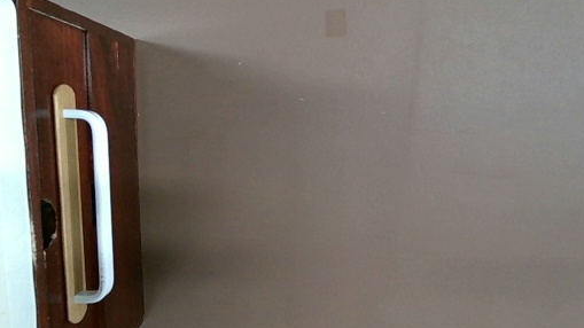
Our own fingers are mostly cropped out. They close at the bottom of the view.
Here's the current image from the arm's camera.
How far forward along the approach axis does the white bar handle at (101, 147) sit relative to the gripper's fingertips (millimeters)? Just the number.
219
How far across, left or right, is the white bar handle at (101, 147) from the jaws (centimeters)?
left 15.0
